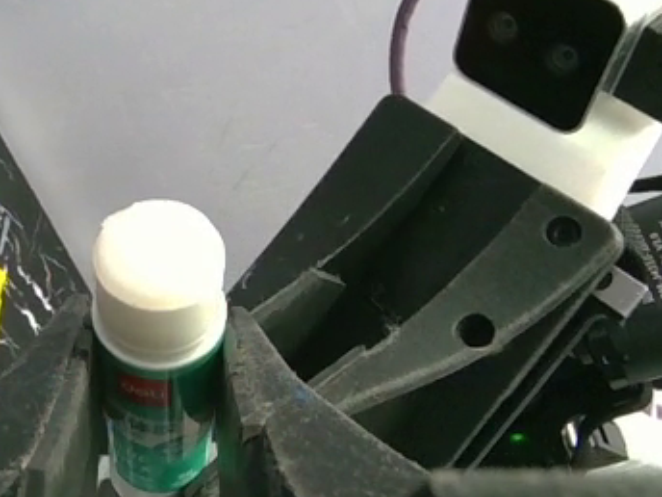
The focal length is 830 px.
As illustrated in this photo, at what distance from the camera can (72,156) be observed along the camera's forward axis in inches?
31.43

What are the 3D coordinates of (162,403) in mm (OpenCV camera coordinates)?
(-25, 23, 120)

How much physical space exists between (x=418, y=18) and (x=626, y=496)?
71.6 cm

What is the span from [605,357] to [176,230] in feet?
0.69

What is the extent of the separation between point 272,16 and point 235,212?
19.4 centimetres

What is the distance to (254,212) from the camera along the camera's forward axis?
812mm

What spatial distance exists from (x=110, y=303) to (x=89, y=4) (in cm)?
69.7

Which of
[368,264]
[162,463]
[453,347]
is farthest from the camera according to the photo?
[368,264]

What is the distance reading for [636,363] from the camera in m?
0.28

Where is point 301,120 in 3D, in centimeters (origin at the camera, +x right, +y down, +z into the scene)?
(-3.0, -11.7, 76.7)

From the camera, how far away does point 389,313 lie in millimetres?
218

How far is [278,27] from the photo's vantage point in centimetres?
73.2

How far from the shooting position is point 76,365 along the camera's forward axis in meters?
0.11

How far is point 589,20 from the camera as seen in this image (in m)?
0.22

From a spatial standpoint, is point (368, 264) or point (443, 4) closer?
point (368, 264)

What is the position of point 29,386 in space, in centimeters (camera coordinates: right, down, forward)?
(-3.6, 1.7, 9.6)

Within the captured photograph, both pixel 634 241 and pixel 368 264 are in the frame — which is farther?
pixel 634 241

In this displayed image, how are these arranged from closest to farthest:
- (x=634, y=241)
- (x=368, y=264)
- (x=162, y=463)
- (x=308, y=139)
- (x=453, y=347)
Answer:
1. (x=162, y=463)
2. (x=453, y=347)
3. (x=368, y=264)
4. (x=634, y=241)
5. (x=308, y=139)

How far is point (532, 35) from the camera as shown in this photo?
22.8 cm

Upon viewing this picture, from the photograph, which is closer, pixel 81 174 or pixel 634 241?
pixel 634 241

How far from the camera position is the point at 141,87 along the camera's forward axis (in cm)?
76.5

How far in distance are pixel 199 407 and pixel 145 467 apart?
1.8cm
